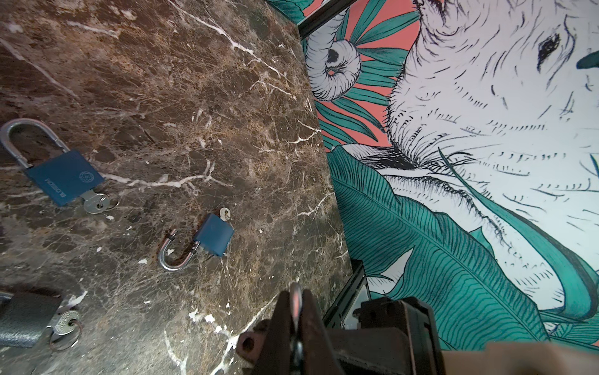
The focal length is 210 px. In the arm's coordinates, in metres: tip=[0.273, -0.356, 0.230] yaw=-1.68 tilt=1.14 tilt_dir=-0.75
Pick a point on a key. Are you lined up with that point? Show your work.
Key: at (295, 293)
Where the gripper would land if lowered straight down: (125, 282)
Offset right in the image ≈ -0.007 m, ignoring height (the point only appears right of the landing spot because of the viewpoint)
Offset up in the image ≈ 0.005 m, ignoring height (the point only appears below the landing spot because of the viewpoint)
Image right, in the arm's axes = (cos(yaw), sin(yaw)) = (cos(-1.68), sin(-1.68)) = (-0.109, -0.994)
Image up, in the arm's axes = (-sin(yaw), cos(yaw)) = (0.994, -0.109)
Move = offset right * image right + offset up * image up = -0.007 * (-0.109, -0.994) + 0.005 * (0.994, -0.109) = (0.006, 0.006) m
Target = tip + move = (0.273, -0.356) + (0.006, 0.006) = (0.279, -0.350) m
Length of the move = sqrt(0.006^2 + 0.006^2) = 0.008 m
Lined up (within 0.02 m)? 0.008 < 0.02, so yes
